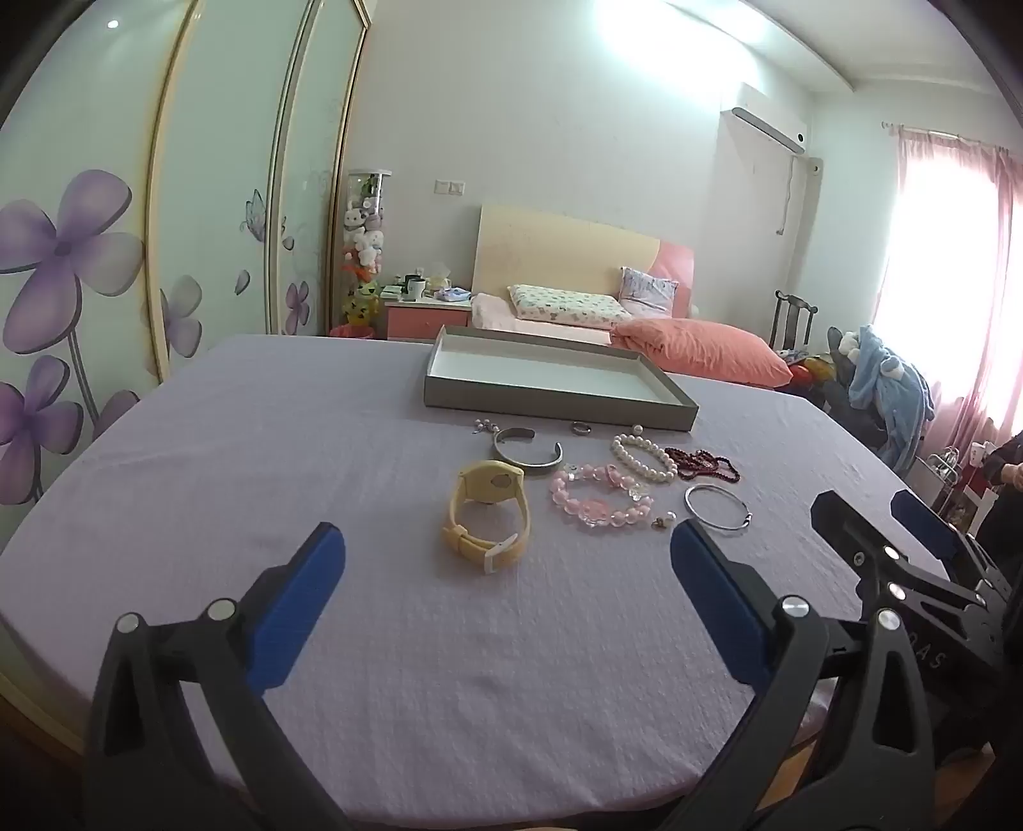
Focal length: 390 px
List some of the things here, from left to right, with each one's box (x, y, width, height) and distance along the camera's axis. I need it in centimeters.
- red nightstand: [385, 299, 86, 43]; 205.7 cm
- gray rectangular tray: [424, 327, 274, 104]; 53.7 cm
- yellow wristwatch: [442, 460, 89, 113]; 28.3 cm
- pink bead bracelet: [550, 464, 103, 63]; 29.2 cm
- coral pink pillow: [611, 318, 181, 70]; 136.2 cm
- white pearl bracelet: [611, 434, 67, 49]; 40.2 cm

